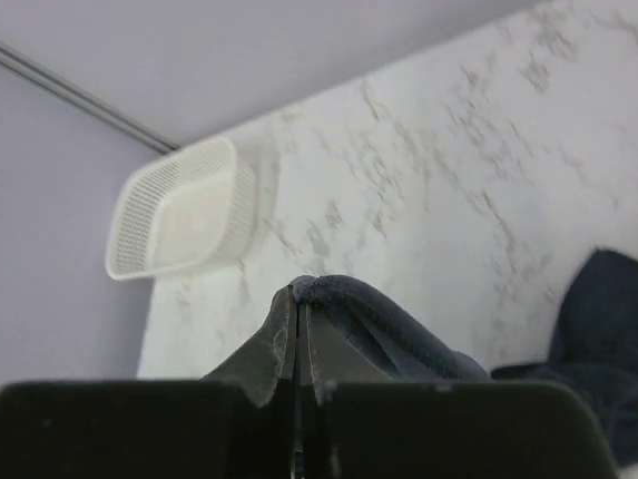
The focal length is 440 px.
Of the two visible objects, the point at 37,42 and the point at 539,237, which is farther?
the point at 37,42

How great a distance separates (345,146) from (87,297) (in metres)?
0.58

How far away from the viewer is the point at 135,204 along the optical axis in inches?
36.22

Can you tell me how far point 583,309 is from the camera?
0.44 m

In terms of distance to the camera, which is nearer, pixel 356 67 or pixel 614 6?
pixel 614 6

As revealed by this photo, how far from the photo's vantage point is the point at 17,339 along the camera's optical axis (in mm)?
724

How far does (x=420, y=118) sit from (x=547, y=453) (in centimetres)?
64.5

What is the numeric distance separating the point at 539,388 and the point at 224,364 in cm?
6.6

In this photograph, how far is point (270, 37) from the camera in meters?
0.69

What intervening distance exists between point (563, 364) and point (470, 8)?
488mm

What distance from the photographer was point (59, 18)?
26.75 inches

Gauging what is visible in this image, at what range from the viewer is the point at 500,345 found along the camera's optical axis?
1.565 ft

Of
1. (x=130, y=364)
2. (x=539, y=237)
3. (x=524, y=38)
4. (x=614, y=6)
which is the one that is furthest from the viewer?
(x=130, y=364)

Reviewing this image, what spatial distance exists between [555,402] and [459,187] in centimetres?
55.9

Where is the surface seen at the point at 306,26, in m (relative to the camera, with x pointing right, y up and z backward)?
(-0.019, 0.328, -0.667)

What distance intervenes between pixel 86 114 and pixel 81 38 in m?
0.20

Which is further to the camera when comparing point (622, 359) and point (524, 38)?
point (524, 38)

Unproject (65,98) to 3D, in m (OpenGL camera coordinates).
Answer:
(-0.501, 0.278, -0.836)

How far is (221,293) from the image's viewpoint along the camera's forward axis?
2.497 feet

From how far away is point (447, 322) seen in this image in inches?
20.41

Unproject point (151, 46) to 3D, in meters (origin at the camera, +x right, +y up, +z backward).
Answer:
(-0.283, 0.327, -0.724)

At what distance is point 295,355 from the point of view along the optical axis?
0.303ft

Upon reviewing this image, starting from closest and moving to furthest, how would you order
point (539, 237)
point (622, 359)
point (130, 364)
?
1. point (622, 359)
2. point (539, 237)
3. point (130, 364)
